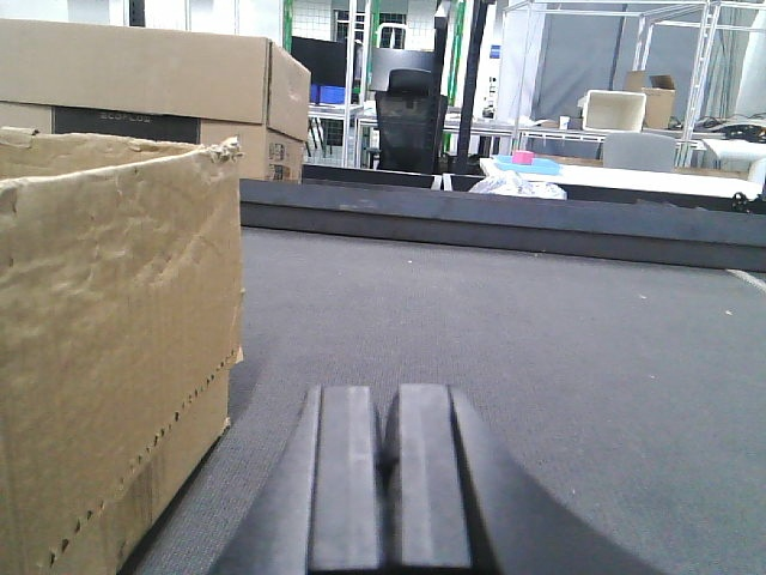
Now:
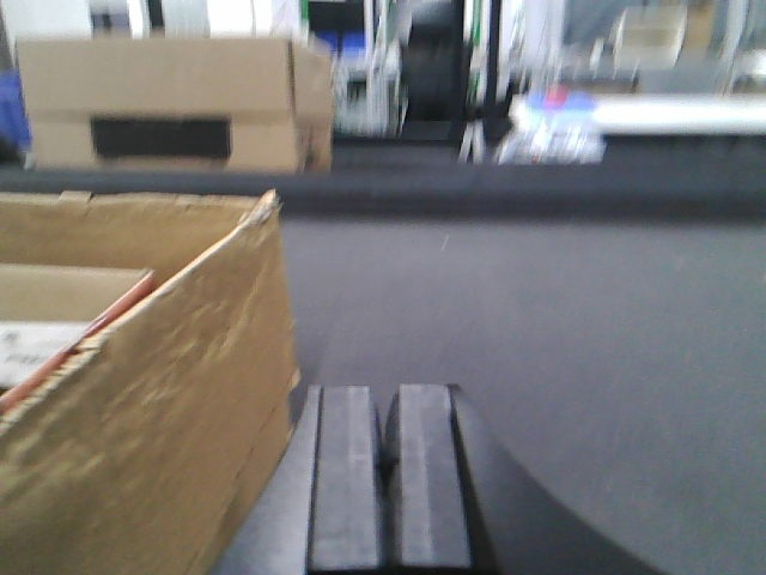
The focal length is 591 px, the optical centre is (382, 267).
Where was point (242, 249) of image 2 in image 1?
[195, 176]
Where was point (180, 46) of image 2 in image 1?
[156, 34]
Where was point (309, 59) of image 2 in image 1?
[289, 65]
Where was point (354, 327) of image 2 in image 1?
[309, 324]
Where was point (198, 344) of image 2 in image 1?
[130, 256]
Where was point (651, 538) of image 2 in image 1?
[617, 541]
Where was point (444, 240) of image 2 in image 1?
[409, 258]
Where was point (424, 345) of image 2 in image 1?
[382, 346]
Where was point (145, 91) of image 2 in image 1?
[115, 82]
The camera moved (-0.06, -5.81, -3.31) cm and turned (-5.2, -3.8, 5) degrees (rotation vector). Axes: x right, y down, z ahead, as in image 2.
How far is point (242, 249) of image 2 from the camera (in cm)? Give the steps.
Same point in image 1: (195, 176)
Lens distortion: small
Without the rotation = (195, 176) rotated by (5.2, 3.8, -5) degrees = (225, 138)
Parallax in y = 138 - 249 = -111 px
Pixels from centre = 138 - 267 = -129 px
Depth = (focal length * move down - pixels from centre * move ahead) / parallax = (591 * (-5.81) - (-129) * (-3.31)) / (-111) = (-3433.71 - 426.99) / (-111) = -3860.7 / (-111) = 34.8 cm
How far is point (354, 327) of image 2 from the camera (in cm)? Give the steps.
Same point in image 1: (309, 324)
Lens distortion: small
Without the rotation = (309, 324) rotated by (5.2, 3.8, -5) degrees = (352, 274)
Parallax in y = 274 - 327 = -53 px
Pixels from centre = 274 - 267 = 7 px
Depth = (focal length * move down - pixels from centre * move ahead) / parallax = (591 * (-5.81) - 7 * (-3.31)) / (-53) = (-3433.71 - (-23.17)) / (-53) = -3410.54 / (-53) = 64.3 cm
